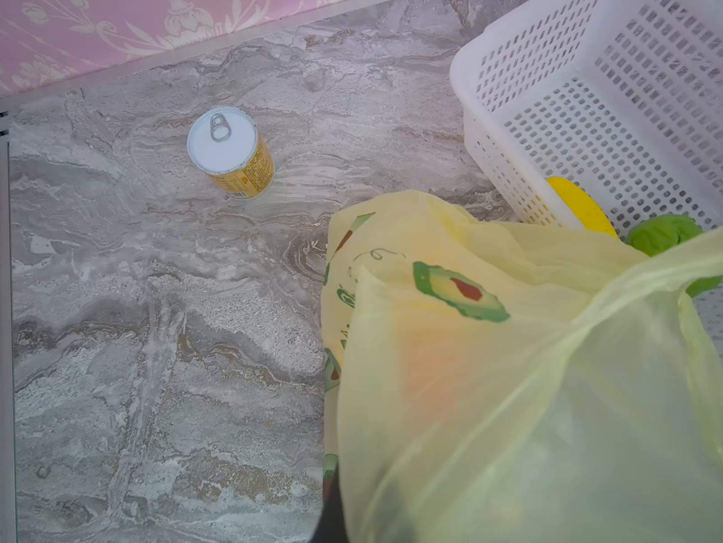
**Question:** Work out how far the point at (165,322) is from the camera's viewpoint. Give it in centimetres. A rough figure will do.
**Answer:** 35cm

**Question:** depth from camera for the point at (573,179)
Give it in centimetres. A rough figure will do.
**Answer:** 36cm

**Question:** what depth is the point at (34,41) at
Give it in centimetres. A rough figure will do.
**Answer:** 39cm

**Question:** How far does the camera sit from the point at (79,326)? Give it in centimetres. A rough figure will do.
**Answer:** 35cm

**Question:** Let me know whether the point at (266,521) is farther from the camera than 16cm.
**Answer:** Yes

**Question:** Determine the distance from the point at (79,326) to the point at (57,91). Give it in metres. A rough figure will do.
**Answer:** 0.32m

